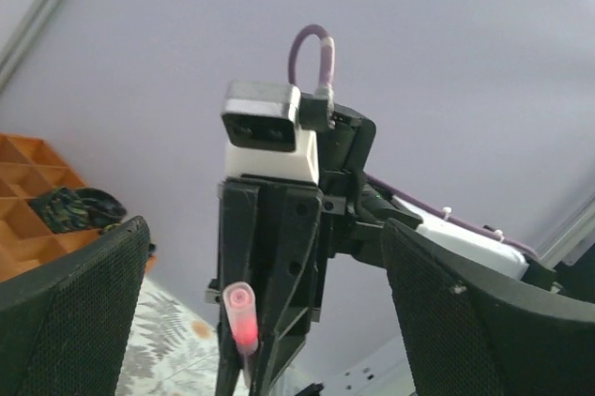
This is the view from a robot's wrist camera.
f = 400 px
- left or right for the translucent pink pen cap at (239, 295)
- Left.
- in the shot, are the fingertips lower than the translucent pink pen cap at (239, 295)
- No.
